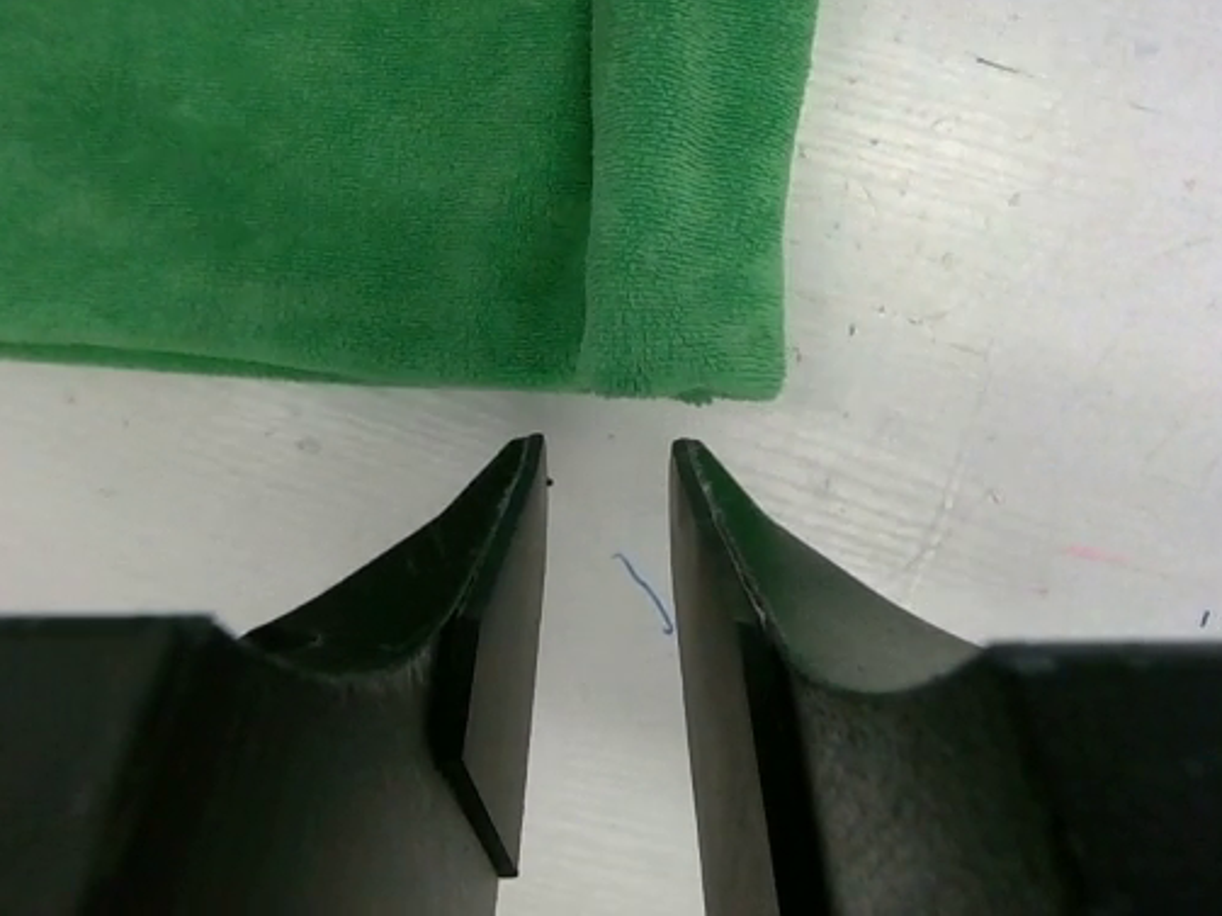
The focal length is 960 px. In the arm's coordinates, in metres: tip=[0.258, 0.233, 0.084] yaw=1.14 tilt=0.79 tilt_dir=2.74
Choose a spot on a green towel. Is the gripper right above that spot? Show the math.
Green towel: at (285, 64)
Spot straight below the gripper: (618, 398)
Offset right in the picture ≈ -0.070 m
Offset up in the picture ≈ 0.073 m
Picture right, in the arm's axes = (cos(yaw), sin(yaw)) = (cos(1.14), sin(1.14)) = (0.418, 0.909)
Picture up, in the arm's axes = (-sin(yaw), cos(yaw)) = (-0.909, 0.418)
Move = offset right · picture right + offset up · picture up = -0.070 · (0.418, 0.909) + 0.073 · (-0.909, 0.418) = (-0.096, -0.033) m
Target = tip + move = (0.258, 0.233) + (-0.096, -0.033) = (0.162, 0.200) m
Length of the move = √((-0.096)² + (-0.033)²) = 0.102 m
Lined up (within 0.02 m)? 0.102 ≥ 0.02, so no
